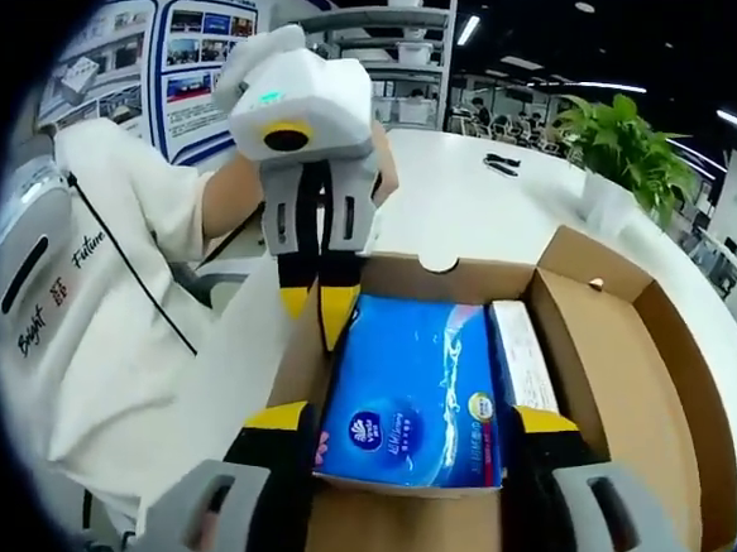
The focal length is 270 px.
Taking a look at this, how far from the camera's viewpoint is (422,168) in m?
0.680

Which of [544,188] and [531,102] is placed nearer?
[544,188]

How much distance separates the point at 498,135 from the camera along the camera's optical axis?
4.173 m

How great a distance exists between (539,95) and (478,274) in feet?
18.885

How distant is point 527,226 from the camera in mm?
425

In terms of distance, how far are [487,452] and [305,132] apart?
0.180 m

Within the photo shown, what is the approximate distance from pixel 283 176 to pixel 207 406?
0.195m

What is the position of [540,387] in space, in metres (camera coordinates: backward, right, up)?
(-0.121, 0.098, -0.064)

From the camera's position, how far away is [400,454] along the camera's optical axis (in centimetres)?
10.5

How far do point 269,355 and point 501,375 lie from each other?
19.2 centimetres

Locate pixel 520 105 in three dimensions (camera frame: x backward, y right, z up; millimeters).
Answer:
(-3779, 2798, 3414)

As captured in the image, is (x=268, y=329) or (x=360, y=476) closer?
(x=360, y=476)

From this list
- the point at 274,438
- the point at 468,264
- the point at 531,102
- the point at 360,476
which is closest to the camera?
the point at 274,438

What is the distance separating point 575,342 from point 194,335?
0.353 metres

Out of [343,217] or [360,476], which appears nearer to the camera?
[360,476]

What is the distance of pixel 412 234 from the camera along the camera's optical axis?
387 mm

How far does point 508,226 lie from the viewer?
0.421 metres

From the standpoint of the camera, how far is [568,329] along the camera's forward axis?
12.3 centimetres

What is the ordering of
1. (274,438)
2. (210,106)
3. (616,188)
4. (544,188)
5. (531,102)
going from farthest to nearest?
(531,102), (210,106), (544,188), (616,188), (274,438)

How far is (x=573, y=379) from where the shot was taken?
0.107 meters

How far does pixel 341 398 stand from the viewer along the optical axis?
135 millimetres

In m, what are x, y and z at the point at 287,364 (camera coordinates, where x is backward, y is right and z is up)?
(-0.127, -0.042, -0.045)

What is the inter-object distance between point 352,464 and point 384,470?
16 millimetres
